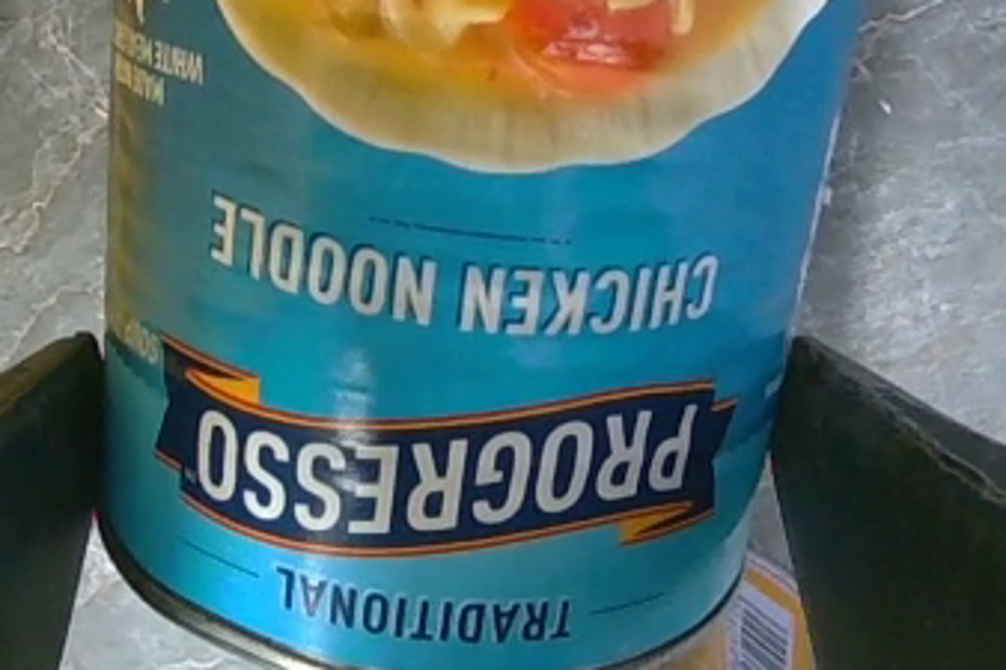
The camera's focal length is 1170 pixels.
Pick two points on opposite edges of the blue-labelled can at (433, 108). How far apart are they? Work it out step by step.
True span ≈ 7.0 cm
Opposite edges: (115, 98), (835, 122)
Span in pixels = sqrt((835 - 115)^2 + (122 - 98)^2) = 720 px
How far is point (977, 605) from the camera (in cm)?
9.2
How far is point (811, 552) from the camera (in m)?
0.131
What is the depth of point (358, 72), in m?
0.096
